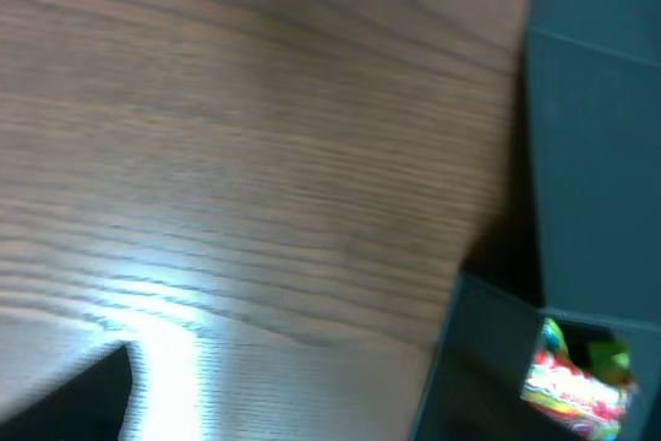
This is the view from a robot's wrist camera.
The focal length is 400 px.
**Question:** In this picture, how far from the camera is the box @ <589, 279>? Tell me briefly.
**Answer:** That's 20.8 centimetres.

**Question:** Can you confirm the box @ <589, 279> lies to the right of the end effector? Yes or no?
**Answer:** yes

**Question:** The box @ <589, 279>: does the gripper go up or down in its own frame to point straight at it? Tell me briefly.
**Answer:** The gripper should go down.

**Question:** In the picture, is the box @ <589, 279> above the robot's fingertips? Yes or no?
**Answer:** Yes.

